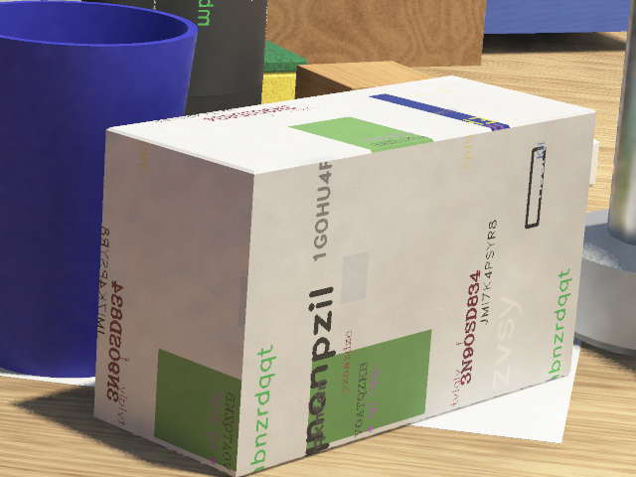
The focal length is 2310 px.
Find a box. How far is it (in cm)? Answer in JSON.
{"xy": [336, 265], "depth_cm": 67.1}
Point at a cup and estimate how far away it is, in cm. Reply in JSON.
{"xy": [69, 160], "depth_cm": 70.8}
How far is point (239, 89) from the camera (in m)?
0.98
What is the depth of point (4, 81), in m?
0.70
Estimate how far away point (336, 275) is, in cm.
67.2
